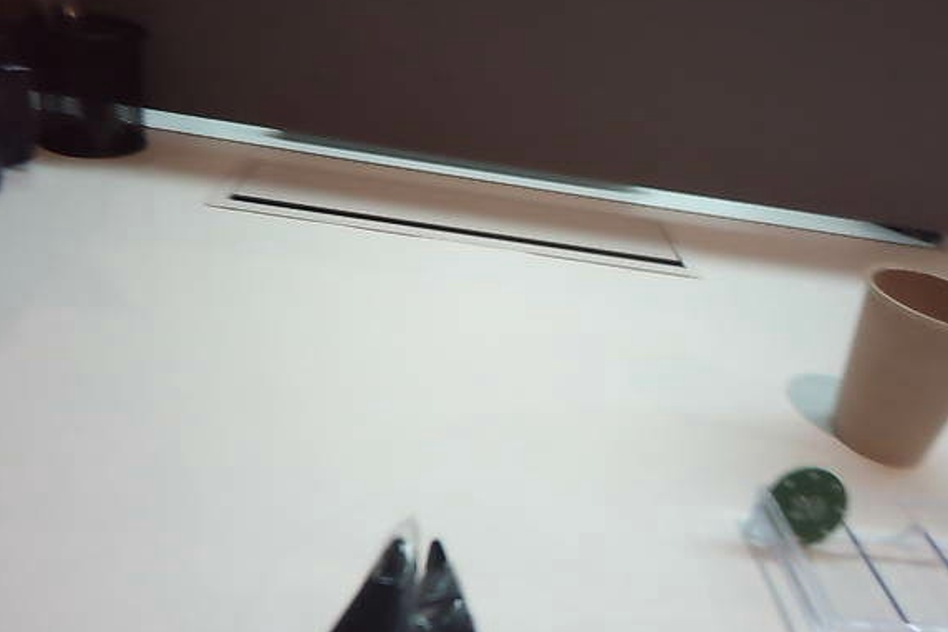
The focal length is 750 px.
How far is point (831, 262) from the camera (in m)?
0.690
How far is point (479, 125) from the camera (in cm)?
70.2
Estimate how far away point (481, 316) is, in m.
0.492
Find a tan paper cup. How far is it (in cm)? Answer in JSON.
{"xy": [927, 340], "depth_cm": 37.8}
